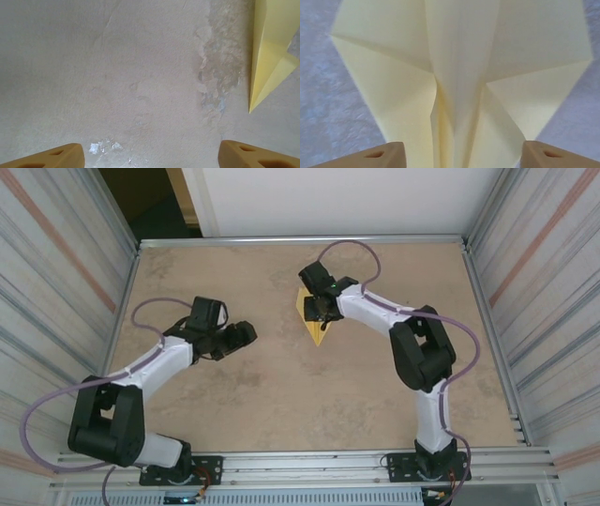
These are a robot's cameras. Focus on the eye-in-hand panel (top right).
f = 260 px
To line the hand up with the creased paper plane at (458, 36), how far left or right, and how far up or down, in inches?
Move 0.2 inches left and 0.7 inches up to align with the creased paper plane at (458, 36).
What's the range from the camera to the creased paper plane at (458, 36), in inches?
Roughly 5.8 inches from the viewpoint.
